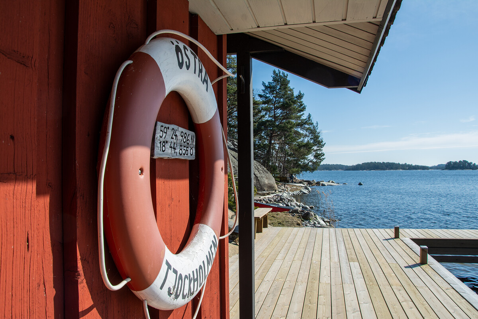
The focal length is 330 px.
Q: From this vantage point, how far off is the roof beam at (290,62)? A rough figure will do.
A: around 12 ft
